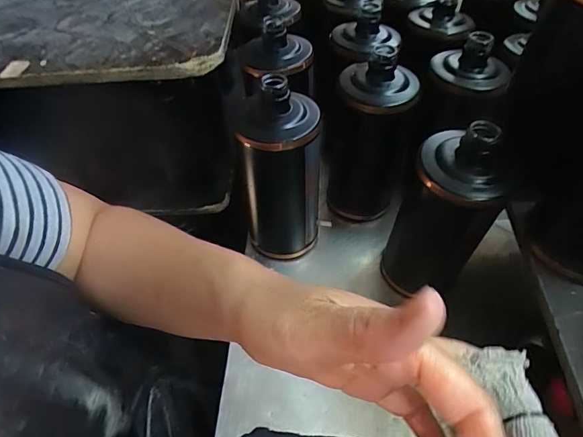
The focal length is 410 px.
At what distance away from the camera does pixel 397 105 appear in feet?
1.279

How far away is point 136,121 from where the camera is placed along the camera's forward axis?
0.527 meters

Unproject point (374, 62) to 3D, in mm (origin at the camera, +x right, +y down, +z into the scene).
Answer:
(80, -151, 394)

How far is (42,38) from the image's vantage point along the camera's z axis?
1.579 ft

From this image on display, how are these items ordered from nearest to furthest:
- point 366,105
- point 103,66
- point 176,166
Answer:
point 366,105, point 103,66, point 176,166

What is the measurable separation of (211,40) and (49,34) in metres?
0.203

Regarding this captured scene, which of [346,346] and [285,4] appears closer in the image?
[346,346]

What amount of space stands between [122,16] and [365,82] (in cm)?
32.9

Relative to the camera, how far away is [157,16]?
0.511 m

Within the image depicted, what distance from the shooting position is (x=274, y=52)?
43.2 cm

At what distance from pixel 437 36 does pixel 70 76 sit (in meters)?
0.412

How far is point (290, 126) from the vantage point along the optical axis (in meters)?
0.359

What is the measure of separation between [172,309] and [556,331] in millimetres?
267

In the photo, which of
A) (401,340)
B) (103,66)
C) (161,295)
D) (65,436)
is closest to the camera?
(401,340)

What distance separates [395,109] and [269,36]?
16.0 cm

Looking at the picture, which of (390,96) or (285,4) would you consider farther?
(285,4)

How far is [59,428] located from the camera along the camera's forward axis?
200 millimetres

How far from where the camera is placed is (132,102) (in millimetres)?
507

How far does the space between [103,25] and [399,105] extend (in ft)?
1.211

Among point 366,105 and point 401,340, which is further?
point 366,105

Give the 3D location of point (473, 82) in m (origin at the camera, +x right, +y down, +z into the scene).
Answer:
(0.184, -0.138, 0.411)

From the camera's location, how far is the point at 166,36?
464 mm

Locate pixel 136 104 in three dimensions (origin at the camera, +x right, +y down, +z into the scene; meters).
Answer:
(-0.194, -0.143, 0.508)
